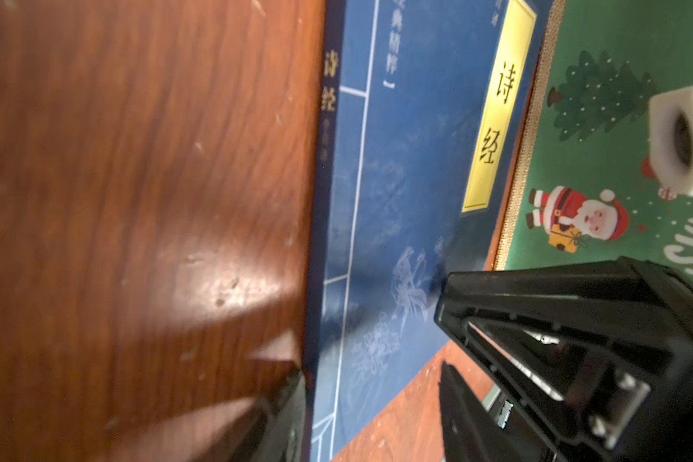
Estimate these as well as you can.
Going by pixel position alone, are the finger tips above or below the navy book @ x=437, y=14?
Below.

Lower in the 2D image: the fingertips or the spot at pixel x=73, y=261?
The fingertips.

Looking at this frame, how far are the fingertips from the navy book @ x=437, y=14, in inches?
Roughly 4.4 in.

